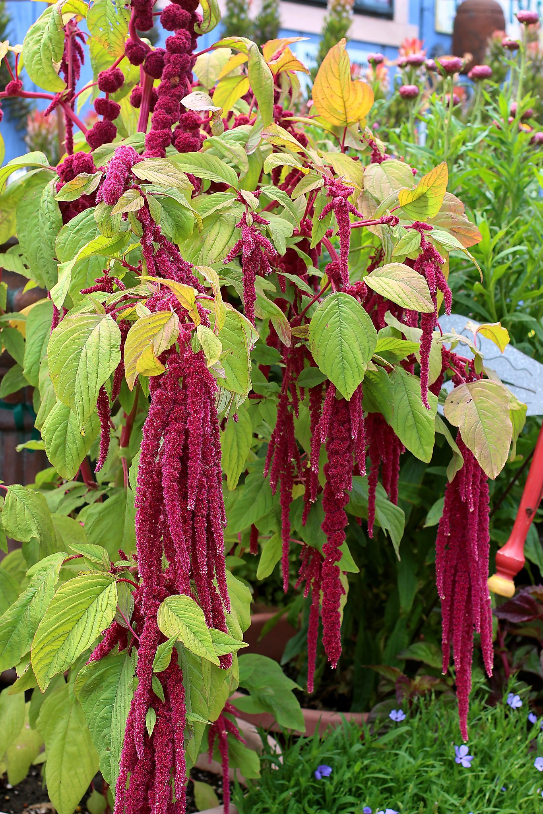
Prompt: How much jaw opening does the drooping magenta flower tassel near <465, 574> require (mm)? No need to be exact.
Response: 50

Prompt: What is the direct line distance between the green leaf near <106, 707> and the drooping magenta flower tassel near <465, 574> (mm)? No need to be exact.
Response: 369

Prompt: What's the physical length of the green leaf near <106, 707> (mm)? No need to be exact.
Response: 108

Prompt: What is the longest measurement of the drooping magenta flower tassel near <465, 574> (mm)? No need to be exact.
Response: 293

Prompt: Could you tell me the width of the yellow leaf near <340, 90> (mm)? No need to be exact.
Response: 57

